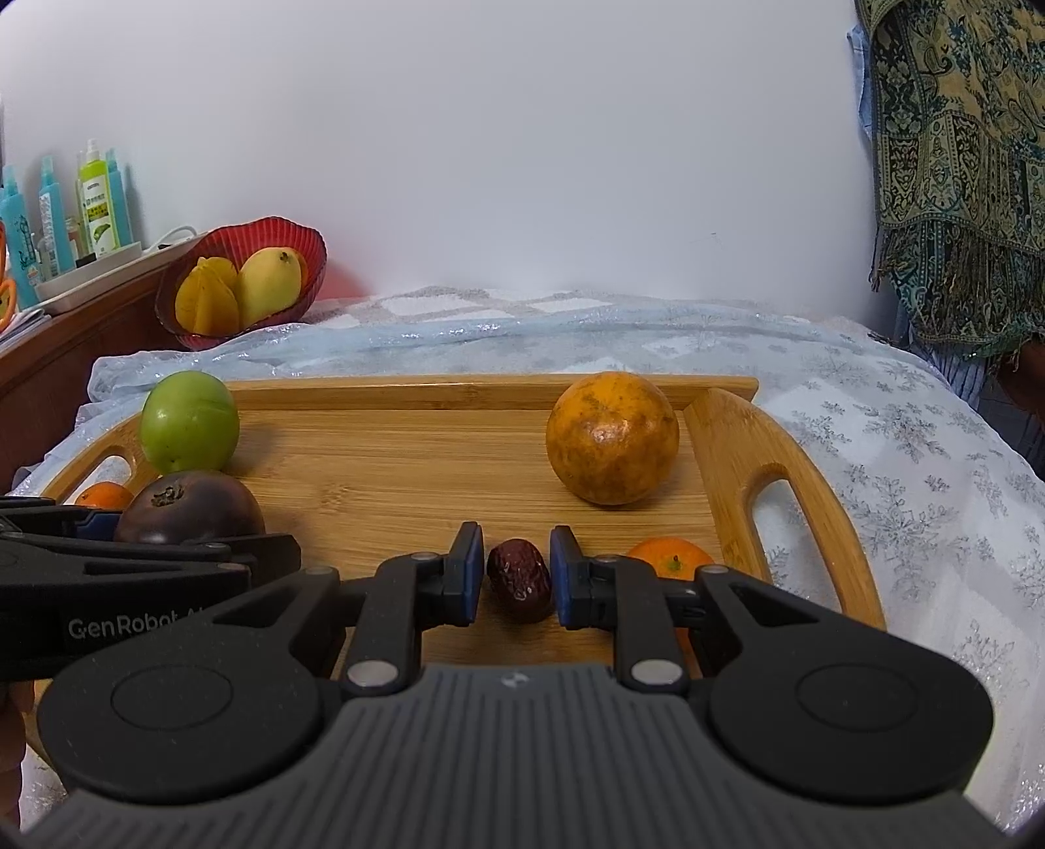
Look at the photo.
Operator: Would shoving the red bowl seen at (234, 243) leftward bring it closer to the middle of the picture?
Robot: no
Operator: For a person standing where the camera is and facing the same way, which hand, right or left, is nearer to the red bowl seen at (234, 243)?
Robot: left
